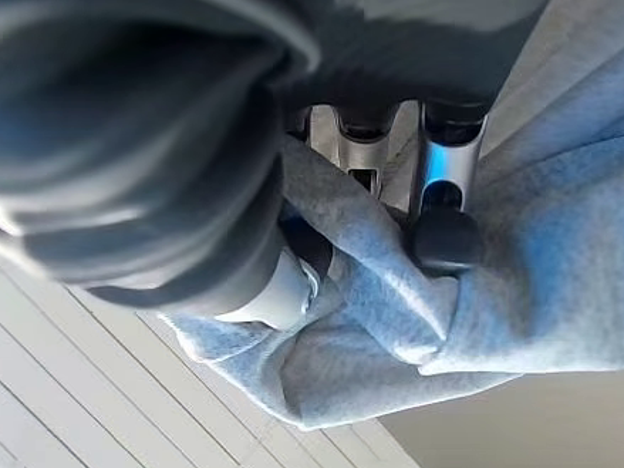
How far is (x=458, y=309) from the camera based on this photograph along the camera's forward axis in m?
0.102

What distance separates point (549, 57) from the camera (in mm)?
113

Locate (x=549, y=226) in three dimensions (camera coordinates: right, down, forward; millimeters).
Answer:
(61, -2, 111)

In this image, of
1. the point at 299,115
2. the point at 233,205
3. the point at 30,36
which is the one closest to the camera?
the point at 30,36

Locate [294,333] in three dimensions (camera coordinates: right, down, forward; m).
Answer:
(-0.004, 0.026, 0.114)

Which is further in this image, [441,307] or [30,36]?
[441,307]

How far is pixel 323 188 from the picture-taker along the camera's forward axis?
0.102 m

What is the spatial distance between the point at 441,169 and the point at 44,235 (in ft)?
0.253

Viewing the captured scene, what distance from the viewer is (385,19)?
7.2 centimetres

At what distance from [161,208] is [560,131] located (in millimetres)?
105

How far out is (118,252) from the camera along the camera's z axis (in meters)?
0.064

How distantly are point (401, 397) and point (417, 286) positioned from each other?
0.124ft

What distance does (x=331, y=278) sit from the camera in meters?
0.111

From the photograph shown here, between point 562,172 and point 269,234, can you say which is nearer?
point 269,234

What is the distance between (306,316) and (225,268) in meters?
0.041

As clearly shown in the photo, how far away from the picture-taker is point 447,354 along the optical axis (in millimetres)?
102

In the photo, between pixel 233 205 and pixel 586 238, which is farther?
pixel 586 238

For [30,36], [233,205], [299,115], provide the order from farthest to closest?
[299,115]
[233,205]
[30,36]

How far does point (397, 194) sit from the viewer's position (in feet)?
0.449

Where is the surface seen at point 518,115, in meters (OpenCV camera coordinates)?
(0.055, -0.031, 0.118)

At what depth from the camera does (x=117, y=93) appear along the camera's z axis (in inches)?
2.04

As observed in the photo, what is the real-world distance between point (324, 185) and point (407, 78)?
29 millimetres
